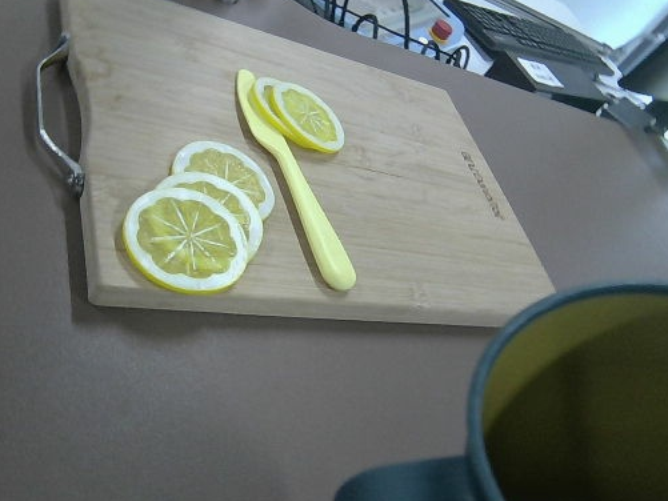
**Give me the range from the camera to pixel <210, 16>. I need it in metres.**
0.429 m, roughly.

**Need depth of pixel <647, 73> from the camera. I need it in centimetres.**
Roughly 87.7 cm.

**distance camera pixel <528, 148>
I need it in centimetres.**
Around 62.9 cm.

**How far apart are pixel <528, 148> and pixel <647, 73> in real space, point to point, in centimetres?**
~37.3 cm

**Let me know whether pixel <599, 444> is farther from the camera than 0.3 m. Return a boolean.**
false

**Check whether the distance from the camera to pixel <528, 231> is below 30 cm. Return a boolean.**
false

